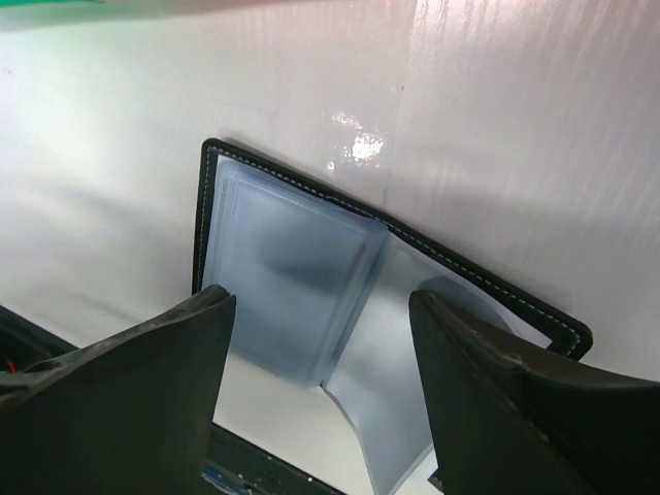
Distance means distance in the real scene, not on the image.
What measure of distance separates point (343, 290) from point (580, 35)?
110mm

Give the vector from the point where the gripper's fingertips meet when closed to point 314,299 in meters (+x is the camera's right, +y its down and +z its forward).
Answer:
(-0.003, 0.004, 0.020)

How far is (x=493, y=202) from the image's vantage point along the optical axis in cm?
13.3

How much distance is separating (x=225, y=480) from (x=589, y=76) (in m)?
0.34

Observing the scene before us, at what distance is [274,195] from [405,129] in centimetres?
5.2

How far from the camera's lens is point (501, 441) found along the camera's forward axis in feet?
0.23

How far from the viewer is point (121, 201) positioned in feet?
0.72

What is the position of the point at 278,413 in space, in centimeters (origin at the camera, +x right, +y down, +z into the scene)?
(-2.9, 10.0, 23.9)

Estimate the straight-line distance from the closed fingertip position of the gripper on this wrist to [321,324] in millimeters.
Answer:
30

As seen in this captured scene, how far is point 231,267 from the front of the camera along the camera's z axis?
0.18 m

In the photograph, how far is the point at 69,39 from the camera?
7.28 inches

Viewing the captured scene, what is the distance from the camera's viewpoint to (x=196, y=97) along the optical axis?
167 mm

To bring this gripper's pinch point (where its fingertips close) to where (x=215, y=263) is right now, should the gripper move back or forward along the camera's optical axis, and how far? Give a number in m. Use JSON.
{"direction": "forward", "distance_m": 0.037}

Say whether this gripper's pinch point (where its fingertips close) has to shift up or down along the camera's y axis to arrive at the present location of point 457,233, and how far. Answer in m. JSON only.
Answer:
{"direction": "up", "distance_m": 0.022}

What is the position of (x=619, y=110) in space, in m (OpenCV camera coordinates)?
(0.079, -0.036, 0.108)

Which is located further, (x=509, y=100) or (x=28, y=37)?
(x=28, y=37)

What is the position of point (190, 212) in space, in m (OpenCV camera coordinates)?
(-0.067, -0.015, 0.198)

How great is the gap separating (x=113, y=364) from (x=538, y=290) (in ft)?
0.42

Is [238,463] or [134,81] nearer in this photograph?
[134,81]

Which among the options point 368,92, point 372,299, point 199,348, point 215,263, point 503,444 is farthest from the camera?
point 215,263

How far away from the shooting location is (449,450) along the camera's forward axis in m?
0.10

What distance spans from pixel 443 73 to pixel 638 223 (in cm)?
7.3

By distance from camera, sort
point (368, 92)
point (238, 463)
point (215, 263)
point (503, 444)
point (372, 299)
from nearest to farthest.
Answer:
point (503, 444), point (368, 92), point (372, 299), point (215, 263), point (238, 463)

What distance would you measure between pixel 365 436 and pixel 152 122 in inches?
6.89

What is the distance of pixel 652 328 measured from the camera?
12.8cm

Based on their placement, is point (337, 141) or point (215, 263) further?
point (215, 263)

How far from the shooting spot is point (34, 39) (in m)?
0.20
